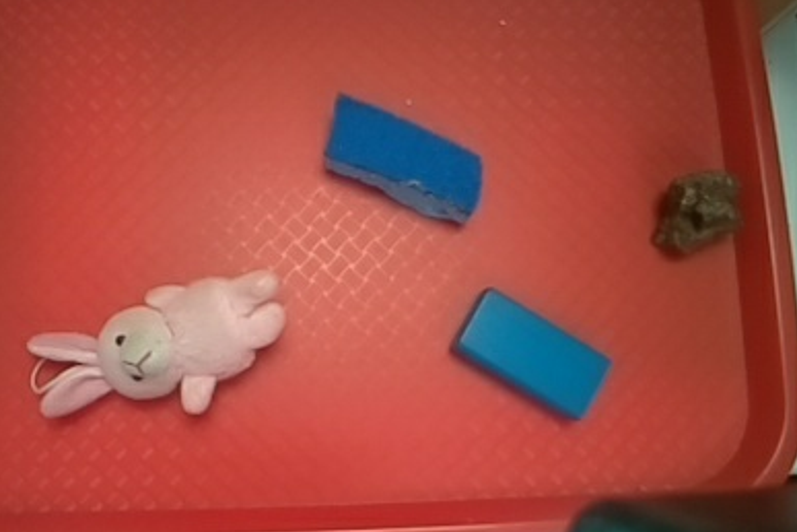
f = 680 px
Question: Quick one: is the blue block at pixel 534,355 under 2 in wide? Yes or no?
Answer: Yes

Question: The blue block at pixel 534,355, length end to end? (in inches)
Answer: 2.6 in, roughly.

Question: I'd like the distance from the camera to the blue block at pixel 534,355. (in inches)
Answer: 11.5 in or so.

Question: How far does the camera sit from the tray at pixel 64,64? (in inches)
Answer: About 12.4 in.

